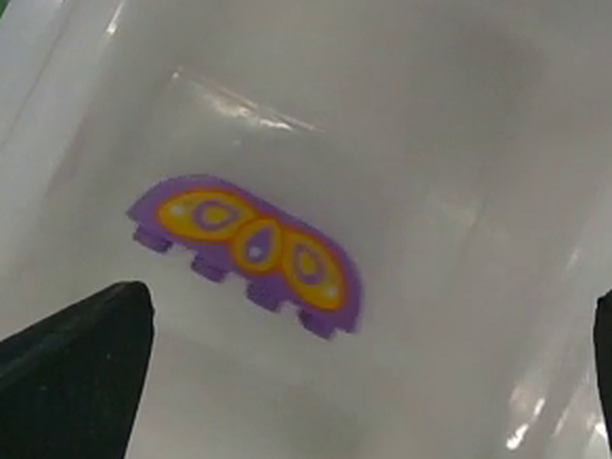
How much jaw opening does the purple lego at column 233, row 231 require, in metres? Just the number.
0.019
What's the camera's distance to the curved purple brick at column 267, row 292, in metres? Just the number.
0.205
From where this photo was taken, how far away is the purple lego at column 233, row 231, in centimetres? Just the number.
20.1
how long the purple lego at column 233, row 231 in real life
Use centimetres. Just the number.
6.1
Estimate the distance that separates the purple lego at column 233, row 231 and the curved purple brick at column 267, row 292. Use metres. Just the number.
0.018
